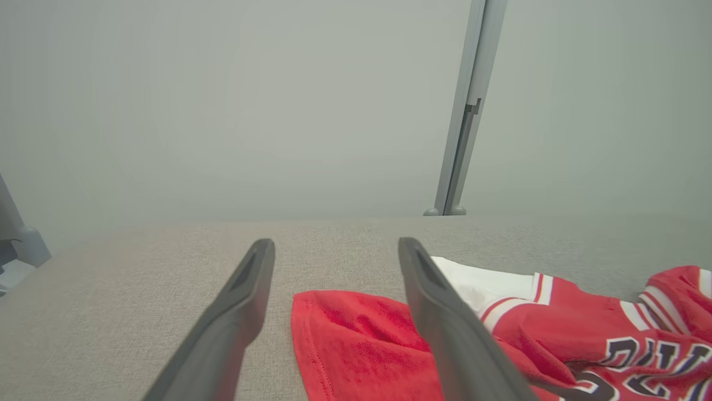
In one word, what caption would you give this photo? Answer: Laundry
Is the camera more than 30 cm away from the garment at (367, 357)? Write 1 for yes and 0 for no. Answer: 0
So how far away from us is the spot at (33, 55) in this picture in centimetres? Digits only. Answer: 52.2
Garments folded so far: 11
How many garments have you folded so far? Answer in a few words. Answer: 11 garments
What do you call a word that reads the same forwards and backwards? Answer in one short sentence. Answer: A word that reads the same in both directions is called a palindrome.
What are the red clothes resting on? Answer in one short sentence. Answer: The red clothes are lying on a flat, speckled grey-beige surface.
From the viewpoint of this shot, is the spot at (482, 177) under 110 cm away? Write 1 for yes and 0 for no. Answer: 1
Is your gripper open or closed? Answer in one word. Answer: Open
